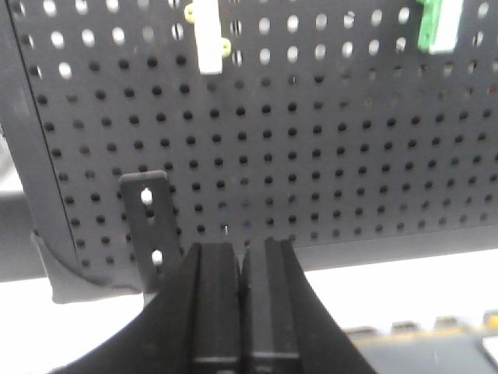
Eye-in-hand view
The bracket seen at [152, 226] is roughly 0.030 meters across.
Seen from the camera, the bracket seen at [152, 226] lies at a depth of 0.253 meters.
Measured in 3D, the distance from the white switch seen at [208, 40] to the bracket seen at [152, 226] is 0.124 meters.
